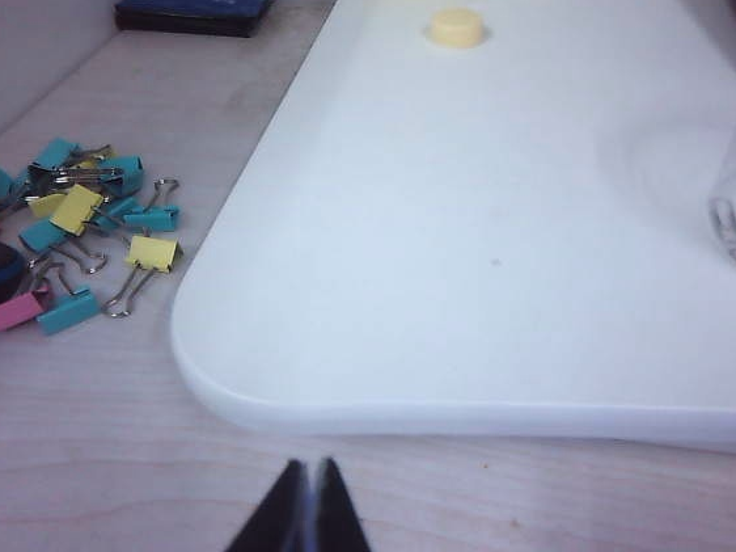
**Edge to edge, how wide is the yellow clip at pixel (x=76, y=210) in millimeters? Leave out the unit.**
18

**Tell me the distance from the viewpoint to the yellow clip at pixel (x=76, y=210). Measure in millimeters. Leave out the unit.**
330

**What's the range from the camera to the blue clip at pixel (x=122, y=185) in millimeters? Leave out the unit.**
354

